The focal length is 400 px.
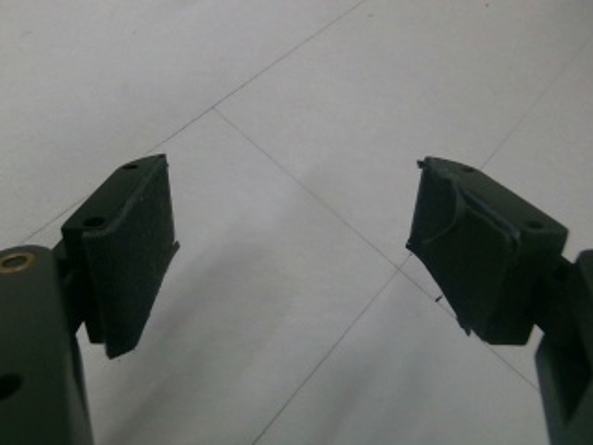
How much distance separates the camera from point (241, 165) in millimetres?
147

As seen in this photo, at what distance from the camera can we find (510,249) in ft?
0.252

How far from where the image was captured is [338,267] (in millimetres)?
137

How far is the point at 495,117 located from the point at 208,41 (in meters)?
0.127

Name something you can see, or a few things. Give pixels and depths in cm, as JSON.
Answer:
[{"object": "bare table", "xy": [62, 84], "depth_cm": 14.8}]

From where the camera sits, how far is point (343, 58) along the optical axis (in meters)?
0.178

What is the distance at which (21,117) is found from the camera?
0.139 meters

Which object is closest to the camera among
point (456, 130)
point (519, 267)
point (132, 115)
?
point (519, 267)

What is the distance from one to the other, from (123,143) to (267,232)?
0.062m

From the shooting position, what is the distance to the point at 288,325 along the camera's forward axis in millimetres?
126

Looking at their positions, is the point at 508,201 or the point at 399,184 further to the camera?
the point at 399,184

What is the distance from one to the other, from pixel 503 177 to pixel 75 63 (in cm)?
17.6

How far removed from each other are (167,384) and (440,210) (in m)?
0.088

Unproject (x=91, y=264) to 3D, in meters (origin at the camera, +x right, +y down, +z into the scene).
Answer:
(-0.038, 0.008, 0.072)

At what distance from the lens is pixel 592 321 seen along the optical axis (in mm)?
65

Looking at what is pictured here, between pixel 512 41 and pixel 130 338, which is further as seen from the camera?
pixel 512 41

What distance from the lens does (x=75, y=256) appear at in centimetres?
7.3

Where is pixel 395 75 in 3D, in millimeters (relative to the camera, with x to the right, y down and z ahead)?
(43, -64, 179)
